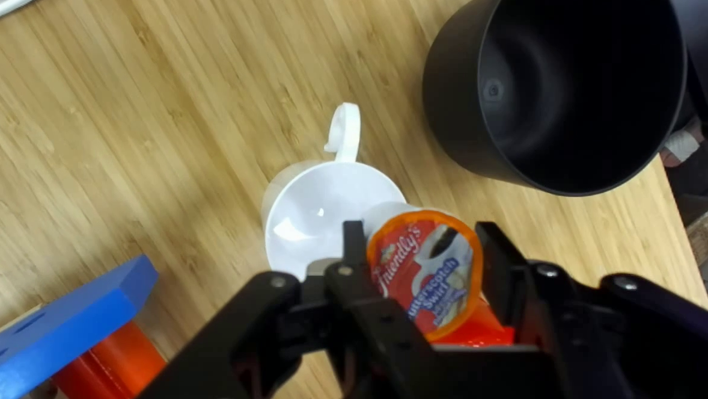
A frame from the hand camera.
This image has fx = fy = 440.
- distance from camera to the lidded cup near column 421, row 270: 0.16 meters
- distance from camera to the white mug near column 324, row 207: 0.21 meters
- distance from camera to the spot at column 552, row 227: 0.34 meters
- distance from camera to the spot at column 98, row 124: 0.25 meters
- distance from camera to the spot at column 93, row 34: 0.24 meters
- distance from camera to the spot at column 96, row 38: 0.24 meters
